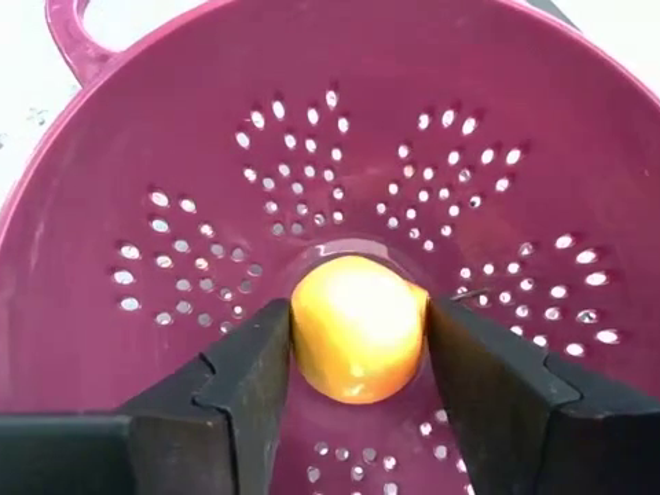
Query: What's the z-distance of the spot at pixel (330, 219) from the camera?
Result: The camera is 14.6 cm from the spot at pixel (330, 219).
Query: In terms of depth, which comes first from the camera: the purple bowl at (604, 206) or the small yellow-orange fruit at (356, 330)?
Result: The small yellow-orange fruit, I think.
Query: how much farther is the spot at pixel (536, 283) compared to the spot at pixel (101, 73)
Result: Around 4.6 cm, I think.
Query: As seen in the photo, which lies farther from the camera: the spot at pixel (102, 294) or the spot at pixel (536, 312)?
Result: The spot at pixel (536, 312) is the farther one.
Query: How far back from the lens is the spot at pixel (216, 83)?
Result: The camera is 10.6 cm from the spot at pixel (216, 83).
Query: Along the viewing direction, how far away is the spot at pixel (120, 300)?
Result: Somewhere near 10.6 cm.
